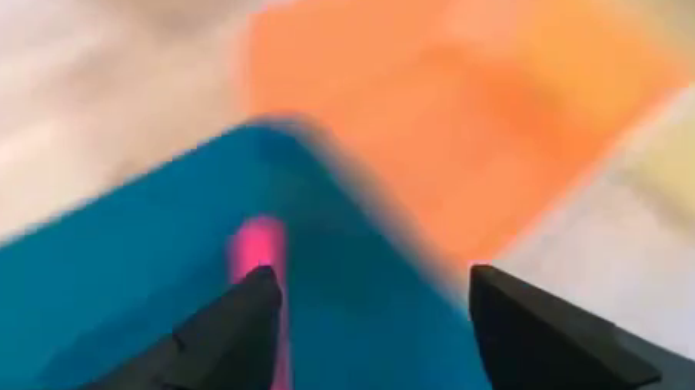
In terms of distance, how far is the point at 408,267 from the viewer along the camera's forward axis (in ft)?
0.53

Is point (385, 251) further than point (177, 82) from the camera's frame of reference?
No

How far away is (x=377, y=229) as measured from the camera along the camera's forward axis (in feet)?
0.54

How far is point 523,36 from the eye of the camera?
30.9 centimetres

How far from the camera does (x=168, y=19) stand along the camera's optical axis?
0.28 metres

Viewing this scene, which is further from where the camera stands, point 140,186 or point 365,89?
point 365,89

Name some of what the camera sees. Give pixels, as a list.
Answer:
- pink marker (259, 244)

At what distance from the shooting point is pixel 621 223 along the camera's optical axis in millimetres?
281

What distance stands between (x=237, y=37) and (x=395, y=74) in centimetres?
9.4

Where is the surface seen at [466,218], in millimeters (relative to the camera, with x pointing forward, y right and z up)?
(255, 60, -12)

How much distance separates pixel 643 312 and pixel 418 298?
155 millimetres

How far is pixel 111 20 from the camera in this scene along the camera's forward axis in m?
0.26

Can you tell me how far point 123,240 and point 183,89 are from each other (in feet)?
0.39

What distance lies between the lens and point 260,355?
0.285ft

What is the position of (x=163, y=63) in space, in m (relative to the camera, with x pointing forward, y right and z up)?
(0.258, -0.097, 0.069)

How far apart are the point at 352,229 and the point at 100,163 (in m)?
0.13

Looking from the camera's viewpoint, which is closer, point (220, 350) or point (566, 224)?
point (220, 350)

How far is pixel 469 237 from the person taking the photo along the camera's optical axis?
25.0 cm
